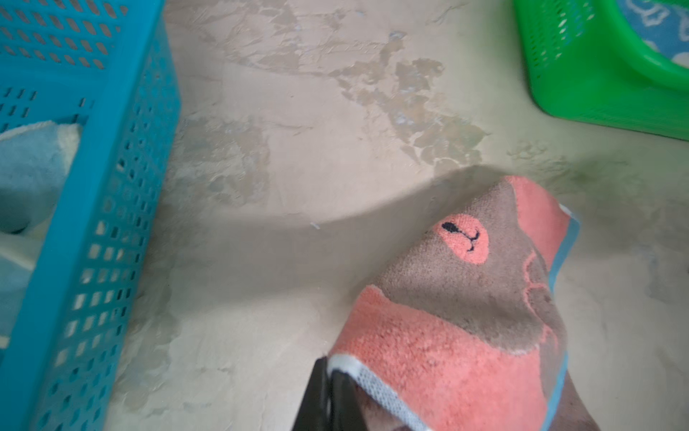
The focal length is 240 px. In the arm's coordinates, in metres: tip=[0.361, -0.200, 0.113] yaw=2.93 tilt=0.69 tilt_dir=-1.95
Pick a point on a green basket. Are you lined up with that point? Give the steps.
Green basket: pixel (599, 77)
Where the gripper would land if lowered straight down: (311, 305)
Error right in the image ≈ 0.253 m
Error up in the image ≈ 0.181 m
Image right, in the arm's axes = (cos(yaw), sin(yaw)) = (cos(2.93), sin(2.93)) = (-0.978, 0.210)
Image up, in the arm's axes = (-sin(yaw), cos(yaw)) = (-0.210, -0.978)
Move = error right · image right + error up · image up = 0.253 · (-0.978, 0.210) + 0.181 · (-0.210, -0.978) = (-0.285, -0.124) m
Target = tip + move = (0.361, -0.200) + (-0.285, -0.124) = (0.076, -0.324) m
Distance to move = √((-0.285)² + (-0.124)²) = 0.311 m
Lined up (within 0.02 m)? 0.311 ≥ 0.02, so no
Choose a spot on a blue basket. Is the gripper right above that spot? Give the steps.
Blue basket: pixel (87, 69)
Where the gripper would land if lowered straight down: (311, 305)
Error right in the image ≈ -0.186 m
Error up in the image ≈ 0.178 m
Image right, in the arm's axes = (cos(yaw), sin(yaw)) = (cos(2.93), sin(2.93)) = (-0.978, 0.210)
Image up, in the arm's axes = (-sin(yaw), cos(yaw)) = (-0.210, -0.978)
Move = error right · image right + error up · image up = -0.186 · (-0.978, 0.210) + 0.178 · (-0.210, -0.978) = (0.145, -0.213) m
Target = tip + move = (0.361, -0.200) + (0.145, -0.213) = (0.506, -0.413) m
Distance to move = √(0.145² + (-0.213)²) = 0.258 m
Lined up (within 0.02 m)? 0.258 ≥ 0.02, so no
